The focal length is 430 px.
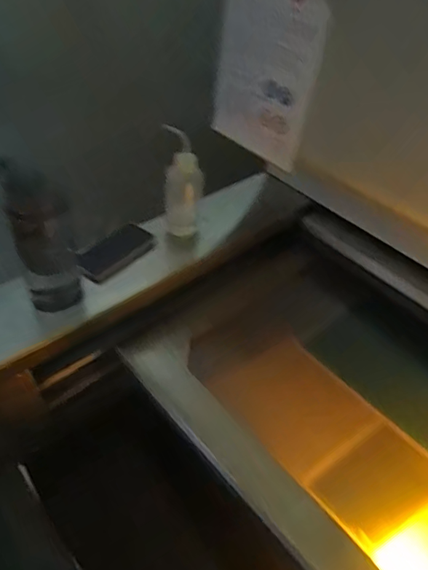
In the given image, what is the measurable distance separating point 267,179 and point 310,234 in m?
0.190

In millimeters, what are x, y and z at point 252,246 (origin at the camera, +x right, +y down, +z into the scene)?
(91, -91, 1015)

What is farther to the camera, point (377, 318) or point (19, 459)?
point (377, 318)

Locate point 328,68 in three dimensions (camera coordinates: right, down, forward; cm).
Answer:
(17.0, -32.3, 64.1)

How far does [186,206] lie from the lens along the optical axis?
895 mm

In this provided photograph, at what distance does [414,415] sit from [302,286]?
36.5cm

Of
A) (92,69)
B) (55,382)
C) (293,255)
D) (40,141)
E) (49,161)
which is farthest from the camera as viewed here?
(293,255)

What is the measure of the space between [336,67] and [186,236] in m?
0.429

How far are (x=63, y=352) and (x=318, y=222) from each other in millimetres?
627

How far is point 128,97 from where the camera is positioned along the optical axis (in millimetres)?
695

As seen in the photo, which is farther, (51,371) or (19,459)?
(19,459)

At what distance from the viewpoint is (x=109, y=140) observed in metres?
0.799

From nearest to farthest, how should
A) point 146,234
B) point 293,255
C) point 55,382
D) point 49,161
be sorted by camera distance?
point 49,161
point 55,382
point 146,234
point 293,255

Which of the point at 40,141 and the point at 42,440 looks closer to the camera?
the point at 40,141

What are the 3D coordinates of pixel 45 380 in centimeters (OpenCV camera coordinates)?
(-30.9, 17.5, 78.6)

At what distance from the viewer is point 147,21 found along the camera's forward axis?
0.526m

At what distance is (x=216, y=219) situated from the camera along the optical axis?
113.0 cm

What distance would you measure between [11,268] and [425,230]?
0.791 m

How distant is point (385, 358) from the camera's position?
954mm

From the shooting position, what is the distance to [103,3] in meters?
0.398

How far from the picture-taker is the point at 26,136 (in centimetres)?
58.8

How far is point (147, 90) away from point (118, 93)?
0.255ft

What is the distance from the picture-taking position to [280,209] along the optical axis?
1062mm
